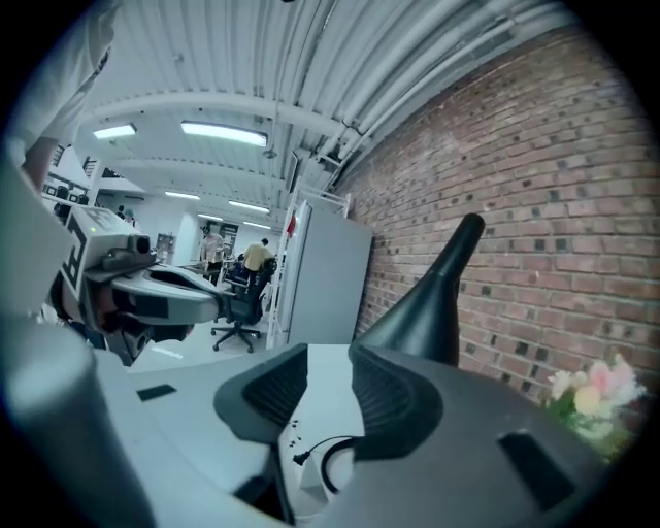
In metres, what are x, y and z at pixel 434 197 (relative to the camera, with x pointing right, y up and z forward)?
(0.580, 0.376, 0.734)

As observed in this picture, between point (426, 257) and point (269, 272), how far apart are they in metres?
1.635

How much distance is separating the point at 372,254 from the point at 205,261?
3266mm

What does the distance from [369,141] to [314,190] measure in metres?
0.860

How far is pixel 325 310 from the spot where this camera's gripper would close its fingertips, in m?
0.965

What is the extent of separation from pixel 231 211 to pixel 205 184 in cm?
114.7

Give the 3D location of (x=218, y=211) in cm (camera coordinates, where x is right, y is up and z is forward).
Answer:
(-373.3, 175.3, 434.3)

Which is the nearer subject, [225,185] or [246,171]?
[246,171]

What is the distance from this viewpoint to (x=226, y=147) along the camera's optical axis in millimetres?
2026

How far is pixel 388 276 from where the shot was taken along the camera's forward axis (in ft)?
3.278

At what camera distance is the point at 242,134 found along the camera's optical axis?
1.358m

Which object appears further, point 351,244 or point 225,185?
point 225,185

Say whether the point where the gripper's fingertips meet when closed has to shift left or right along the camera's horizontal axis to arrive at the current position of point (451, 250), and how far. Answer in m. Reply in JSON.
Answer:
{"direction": "right", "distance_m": 0.189}

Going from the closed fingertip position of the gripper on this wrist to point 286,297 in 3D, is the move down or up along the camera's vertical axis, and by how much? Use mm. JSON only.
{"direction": "down", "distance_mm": 156}

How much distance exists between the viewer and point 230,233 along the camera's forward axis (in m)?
4.426

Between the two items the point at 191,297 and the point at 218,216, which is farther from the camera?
the point at 218,216

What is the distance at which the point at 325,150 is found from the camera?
1.631m

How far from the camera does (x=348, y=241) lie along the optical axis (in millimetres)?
1063

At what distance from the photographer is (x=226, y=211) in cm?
425.2

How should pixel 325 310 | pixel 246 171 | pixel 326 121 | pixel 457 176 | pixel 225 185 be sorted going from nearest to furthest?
pixel 457 176
pixel 325 310
pixel 326 121
pixel 246 171
pixel 225 185

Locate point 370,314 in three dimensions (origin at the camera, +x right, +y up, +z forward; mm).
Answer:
(292, -362, 1091)

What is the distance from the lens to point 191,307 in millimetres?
99

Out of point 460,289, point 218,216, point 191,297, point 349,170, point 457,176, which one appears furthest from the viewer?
point 218,216

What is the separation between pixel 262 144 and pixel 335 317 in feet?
6.905

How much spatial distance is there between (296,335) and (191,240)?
6494 mm

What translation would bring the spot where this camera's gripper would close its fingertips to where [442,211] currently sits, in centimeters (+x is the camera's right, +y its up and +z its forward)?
(58.7, 32.7, 57.3)

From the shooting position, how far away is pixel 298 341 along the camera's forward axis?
0.979m
